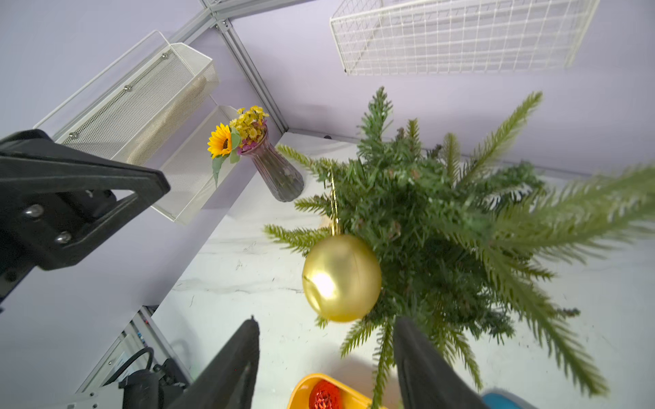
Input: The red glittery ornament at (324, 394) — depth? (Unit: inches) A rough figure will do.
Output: 16 inches
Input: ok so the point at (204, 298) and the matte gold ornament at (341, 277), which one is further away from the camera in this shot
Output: the point at (204, 298)
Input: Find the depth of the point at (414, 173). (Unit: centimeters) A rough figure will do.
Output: 15 centimeters
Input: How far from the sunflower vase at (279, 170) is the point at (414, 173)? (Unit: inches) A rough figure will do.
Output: 21 inches
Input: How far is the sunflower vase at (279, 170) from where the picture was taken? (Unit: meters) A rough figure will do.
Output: 0.64 meters
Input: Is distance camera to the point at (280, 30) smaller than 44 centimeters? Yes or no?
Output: no
